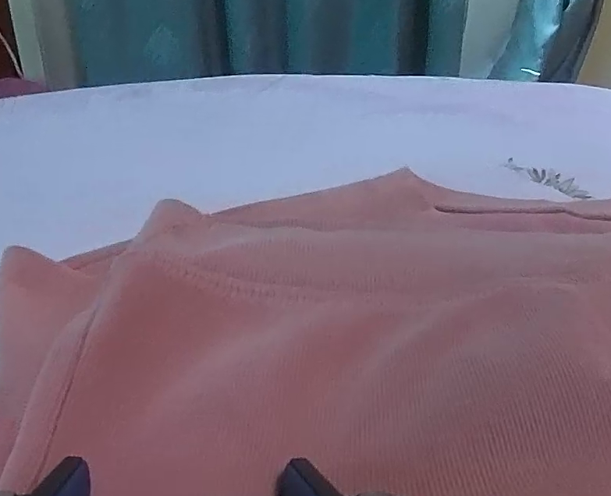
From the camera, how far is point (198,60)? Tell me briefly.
Seen from the camera, point (198,60) lies at a depth of 45.2 in.

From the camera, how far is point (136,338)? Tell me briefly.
Seen from the camera, point (136,338) lies at a depth of 6.9 in.

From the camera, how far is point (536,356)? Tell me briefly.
Seen from the camera, point (536,356) lies at a depth of 6.7 in.

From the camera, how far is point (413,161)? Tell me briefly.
Seen from the camera, point (413,161) lies at a depth of 13.3 in.

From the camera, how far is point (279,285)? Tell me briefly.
Seen from the camera, point (279,285) lies at a depth of 8.1 in.

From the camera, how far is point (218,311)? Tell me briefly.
Seen from the camera, point (218,311) lies at a depth of 7.5 in.

